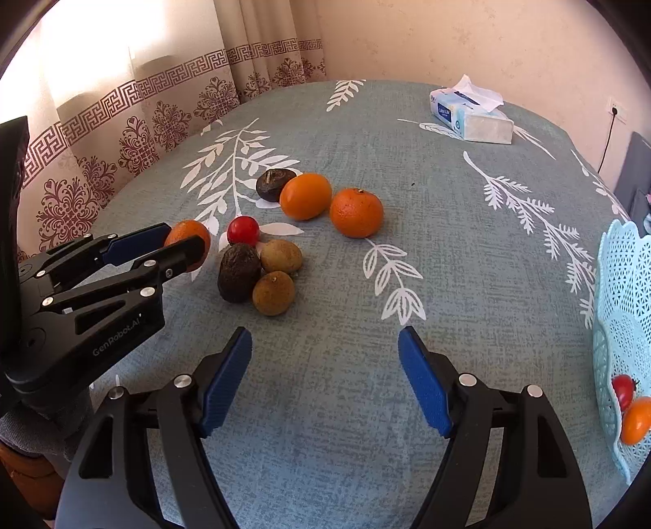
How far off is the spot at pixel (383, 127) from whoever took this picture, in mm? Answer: 307 mm
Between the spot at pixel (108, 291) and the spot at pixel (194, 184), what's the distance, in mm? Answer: 239 mm
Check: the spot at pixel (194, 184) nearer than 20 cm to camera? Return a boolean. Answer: false
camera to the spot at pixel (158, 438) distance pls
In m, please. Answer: 0.103 m
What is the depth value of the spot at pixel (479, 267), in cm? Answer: 15.5 cm
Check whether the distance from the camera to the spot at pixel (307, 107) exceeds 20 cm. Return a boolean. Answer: true
